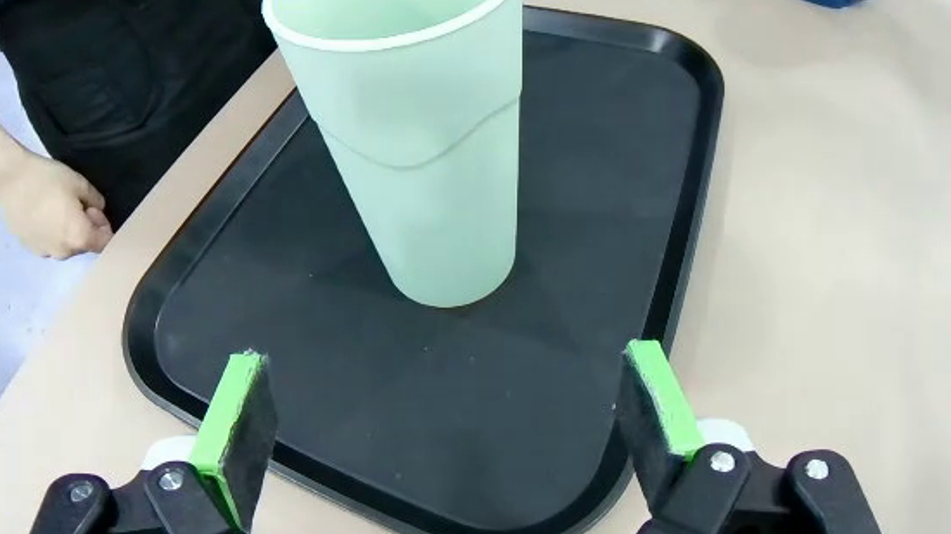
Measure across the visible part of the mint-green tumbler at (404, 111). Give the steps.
Real size ≈ 7.4 cm
Edge pixels: (308, 110), (517, 113)
Size in pixels = √((517 - 308)² + (113 - 110)²) = 209 px
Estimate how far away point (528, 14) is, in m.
0.434
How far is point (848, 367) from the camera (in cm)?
24.3
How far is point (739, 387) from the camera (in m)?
0.249
